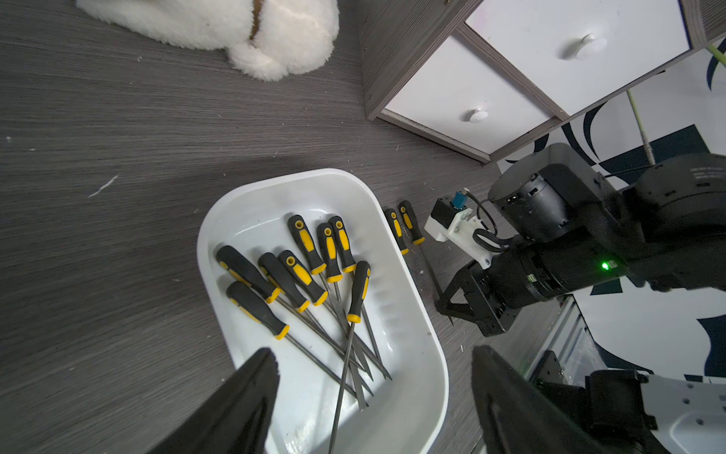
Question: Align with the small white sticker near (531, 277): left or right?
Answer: right

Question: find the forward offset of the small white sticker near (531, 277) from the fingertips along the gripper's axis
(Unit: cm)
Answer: 12.6

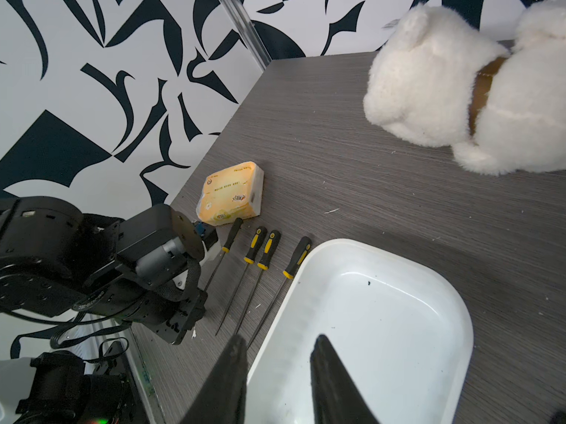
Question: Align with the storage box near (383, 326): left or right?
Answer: right

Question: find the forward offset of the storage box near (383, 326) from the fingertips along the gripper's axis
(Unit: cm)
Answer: 12.8

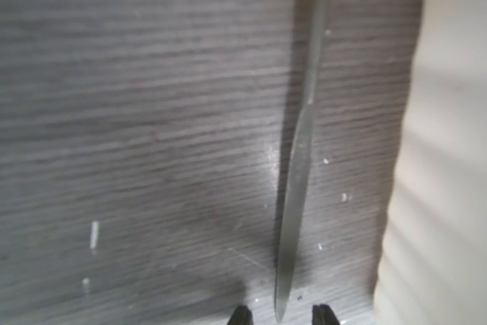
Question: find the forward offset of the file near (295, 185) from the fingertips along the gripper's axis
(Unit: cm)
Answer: 0.6

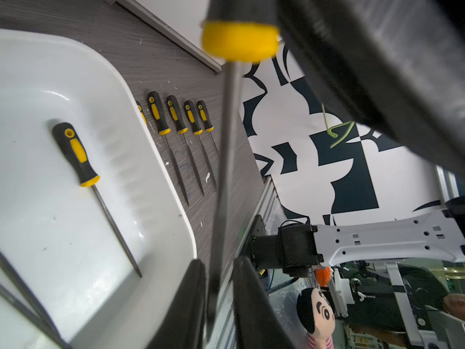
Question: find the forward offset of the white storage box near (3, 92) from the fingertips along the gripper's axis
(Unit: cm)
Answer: 11.5

